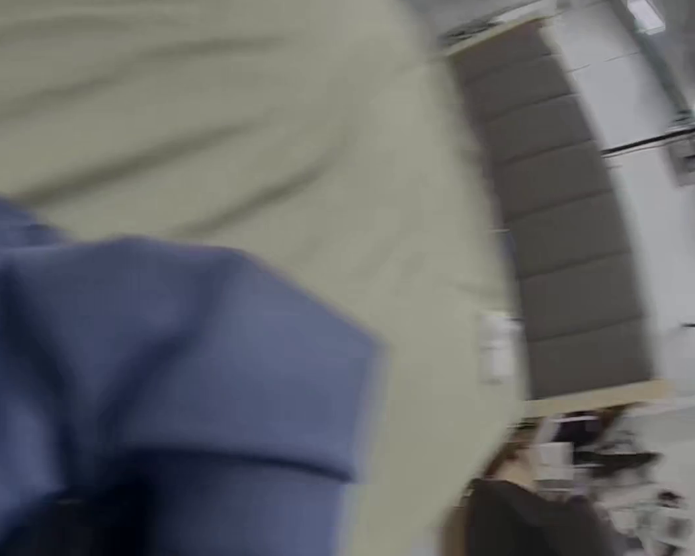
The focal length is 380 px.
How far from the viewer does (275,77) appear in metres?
0.262

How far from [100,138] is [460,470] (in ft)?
1.598

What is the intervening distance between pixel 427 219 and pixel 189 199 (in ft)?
1.165

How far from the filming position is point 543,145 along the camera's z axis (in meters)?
0.917

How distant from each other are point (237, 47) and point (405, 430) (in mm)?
340

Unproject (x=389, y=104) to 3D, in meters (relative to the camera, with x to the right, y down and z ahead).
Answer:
(0.058, -0.233, 0.472)

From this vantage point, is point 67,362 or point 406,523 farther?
point 406,523

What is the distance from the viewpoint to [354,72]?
1.315ft

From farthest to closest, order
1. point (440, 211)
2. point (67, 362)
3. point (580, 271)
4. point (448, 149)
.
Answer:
point (580, 271) → point (448, 149) → point (440, 211) → point (67, 362)

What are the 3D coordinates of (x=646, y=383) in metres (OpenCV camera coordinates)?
(0.726, 0.229, 0.698)

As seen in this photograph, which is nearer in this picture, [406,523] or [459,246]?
[406,523]

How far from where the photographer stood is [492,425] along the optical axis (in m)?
0.573

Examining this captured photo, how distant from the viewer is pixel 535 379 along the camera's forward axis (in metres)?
0.862

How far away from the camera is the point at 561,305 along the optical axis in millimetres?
852

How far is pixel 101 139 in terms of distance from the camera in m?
0.138

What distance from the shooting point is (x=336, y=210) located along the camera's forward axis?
0.292 m

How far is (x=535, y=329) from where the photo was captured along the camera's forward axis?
2.893ft

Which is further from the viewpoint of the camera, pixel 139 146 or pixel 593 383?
pixel 593 383

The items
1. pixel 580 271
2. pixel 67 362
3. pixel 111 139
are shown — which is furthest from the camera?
pixel 580 271

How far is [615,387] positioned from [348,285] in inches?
33.07

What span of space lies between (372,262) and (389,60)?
0.400m

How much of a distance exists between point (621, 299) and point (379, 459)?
82.0 centimetres

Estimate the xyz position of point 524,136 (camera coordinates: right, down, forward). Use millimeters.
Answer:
(500, -408, 952)
